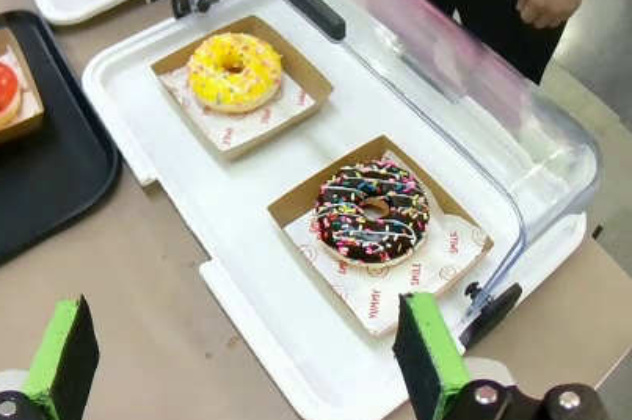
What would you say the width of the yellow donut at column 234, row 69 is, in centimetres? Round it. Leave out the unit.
9
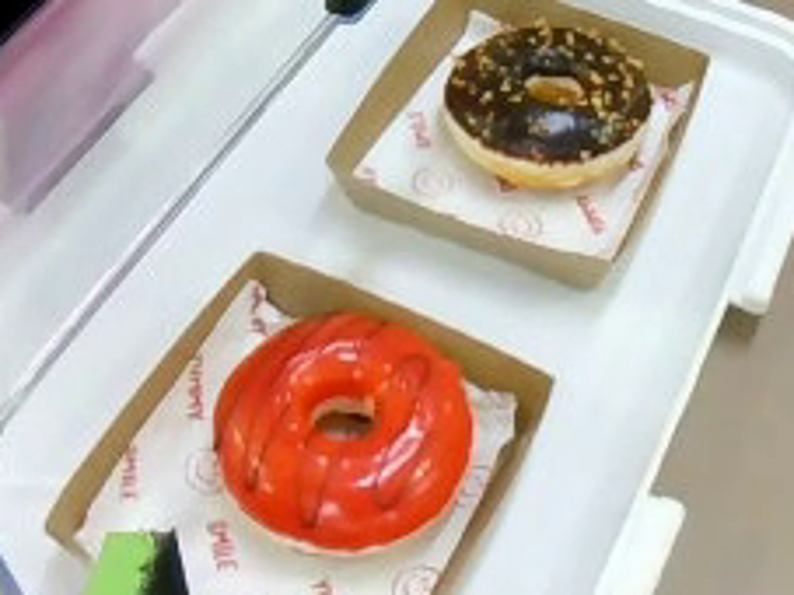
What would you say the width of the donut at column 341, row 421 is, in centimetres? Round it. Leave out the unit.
9
